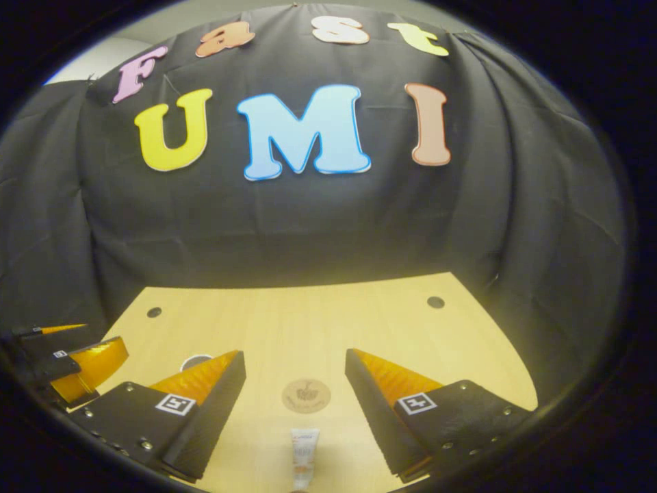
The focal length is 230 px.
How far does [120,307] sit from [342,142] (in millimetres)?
1123

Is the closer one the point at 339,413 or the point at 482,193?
the point at 339,413

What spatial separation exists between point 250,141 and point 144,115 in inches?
17.87

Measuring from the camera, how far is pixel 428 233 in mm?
674

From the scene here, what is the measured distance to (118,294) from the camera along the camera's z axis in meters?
0.60

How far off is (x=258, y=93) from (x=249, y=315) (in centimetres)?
70.5

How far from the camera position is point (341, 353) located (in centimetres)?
41.5

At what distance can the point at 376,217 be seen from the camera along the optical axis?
63.0 cm

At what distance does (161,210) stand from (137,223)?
14.0 centimetres

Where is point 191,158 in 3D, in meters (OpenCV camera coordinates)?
(-0.391, -0.303, 0.509)

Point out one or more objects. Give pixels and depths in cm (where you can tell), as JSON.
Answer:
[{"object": "white toothpaste tube", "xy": [303, 454]}, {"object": "round brown coaster", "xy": [306, 396], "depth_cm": 30.9}]

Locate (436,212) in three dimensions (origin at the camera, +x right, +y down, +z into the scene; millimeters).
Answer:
(354, -124, 645)

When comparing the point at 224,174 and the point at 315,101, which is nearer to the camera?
the point at 315,101

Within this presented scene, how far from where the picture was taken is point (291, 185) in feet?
1.88

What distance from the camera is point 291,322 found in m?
0.51

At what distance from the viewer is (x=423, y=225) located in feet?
2.17

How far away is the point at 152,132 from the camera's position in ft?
1.46

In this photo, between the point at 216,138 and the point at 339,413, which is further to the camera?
the point at 216,138
